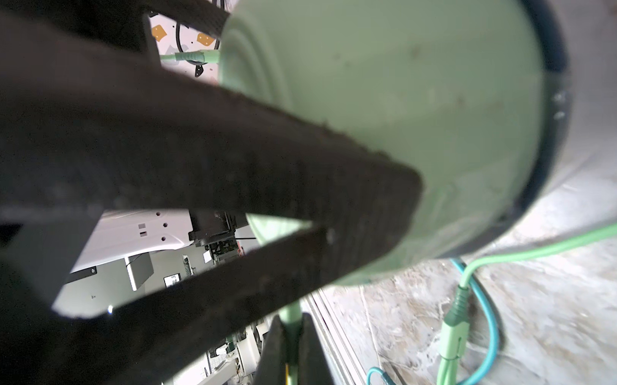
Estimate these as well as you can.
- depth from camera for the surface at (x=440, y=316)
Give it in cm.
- 17.5cm.
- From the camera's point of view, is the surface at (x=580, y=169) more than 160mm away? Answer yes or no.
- No.
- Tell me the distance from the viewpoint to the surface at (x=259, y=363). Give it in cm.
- 7.1cm.
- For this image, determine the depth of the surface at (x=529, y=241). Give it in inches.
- 4.7in.
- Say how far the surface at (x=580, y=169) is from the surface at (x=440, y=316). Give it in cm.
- 11.4cm.
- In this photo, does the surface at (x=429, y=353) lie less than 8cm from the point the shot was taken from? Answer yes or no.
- No.
